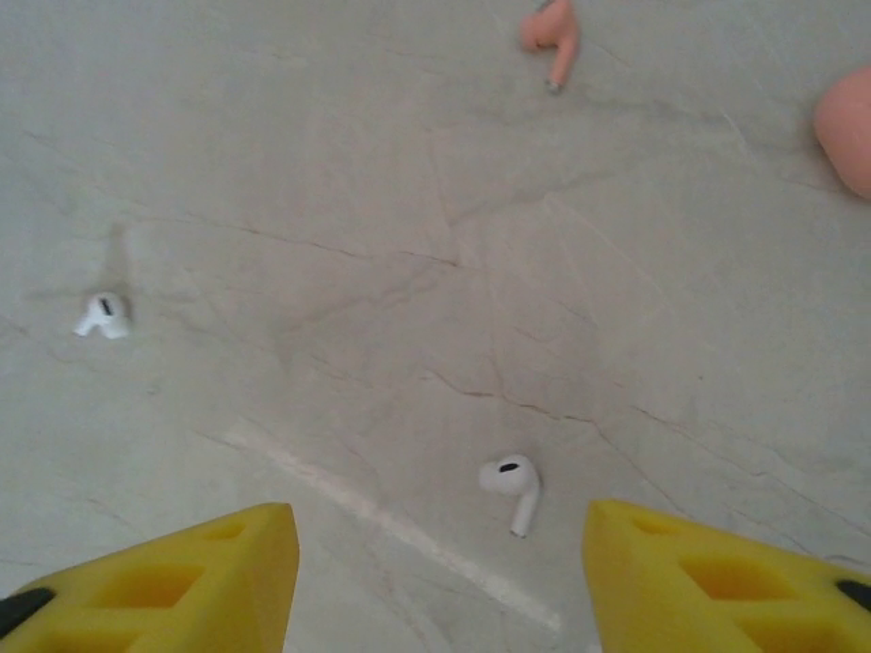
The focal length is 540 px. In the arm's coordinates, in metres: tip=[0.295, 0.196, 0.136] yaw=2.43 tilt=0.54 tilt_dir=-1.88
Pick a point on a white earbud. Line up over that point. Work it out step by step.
White earbud: pixel (512, 476)
Spot straight below the gripper: (509, 426)
Error right in the image ~ 0.001 m
Error up in the image ~ -0.019 m
Image right, in the arm's axes = (cos(yaw), sin(yaw)) = (cos(2.43), sin(2.43)) = (-0.757, 0.653)
Image up, in the arm's axes = (-sin(yaw), cos(yaw)) = (-0.653, -0.757)
Move = error right * image right + error up * image up = 0.001 * (-0.757, 0.653) + (-0.019) * (-0.653, -0.757) = (0.012, 0.015) m
New position = tip + move = (0.295, 0.196) + (0.012, 0.015) = (0.307, 0.211) m
Distance to move = sqrt(0.012**2 + 0.015**2) = 0.019 m
Lined up already (within 0.02 m)? 0.019 < 0.02, so yes
